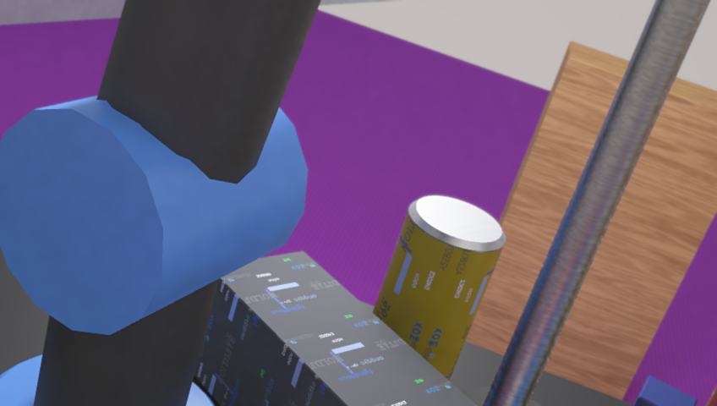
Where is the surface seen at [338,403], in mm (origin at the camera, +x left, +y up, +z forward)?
(10, -104, 503)

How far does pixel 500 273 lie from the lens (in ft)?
7.833

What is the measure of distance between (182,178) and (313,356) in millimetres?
177

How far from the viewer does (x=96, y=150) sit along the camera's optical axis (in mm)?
379

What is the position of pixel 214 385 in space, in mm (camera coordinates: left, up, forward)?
(88, -111, 588)

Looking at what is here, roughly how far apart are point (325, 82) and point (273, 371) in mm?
3541

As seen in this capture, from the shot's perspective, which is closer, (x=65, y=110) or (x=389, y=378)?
(x=65, y=110)

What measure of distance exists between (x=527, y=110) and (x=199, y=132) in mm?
4220

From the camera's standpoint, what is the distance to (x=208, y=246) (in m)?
0.402

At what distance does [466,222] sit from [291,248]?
2.086m

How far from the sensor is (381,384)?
52.5 centimetres

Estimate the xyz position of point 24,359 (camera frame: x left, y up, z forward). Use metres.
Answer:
(0.197, -0.093, 0.572)

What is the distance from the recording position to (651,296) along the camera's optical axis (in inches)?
91.42

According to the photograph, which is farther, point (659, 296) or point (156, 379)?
point (659, 296)

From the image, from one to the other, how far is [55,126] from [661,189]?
2007mm

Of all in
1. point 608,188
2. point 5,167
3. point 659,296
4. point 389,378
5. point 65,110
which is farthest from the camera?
point 659,296

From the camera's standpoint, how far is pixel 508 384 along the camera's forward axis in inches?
14.49

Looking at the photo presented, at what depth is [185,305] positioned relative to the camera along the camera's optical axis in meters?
0.436

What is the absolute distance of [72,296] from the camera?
16.03 inches

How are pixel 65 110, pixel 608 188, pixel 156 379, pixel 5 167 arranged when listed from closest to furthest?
pixel 608 188 < pixel 65 110 < pixel 5 167 < pixel 156 379

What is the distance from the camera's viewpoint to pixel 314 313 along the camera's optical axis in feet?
1.865

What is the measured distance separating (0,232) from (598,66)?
74.88 inches
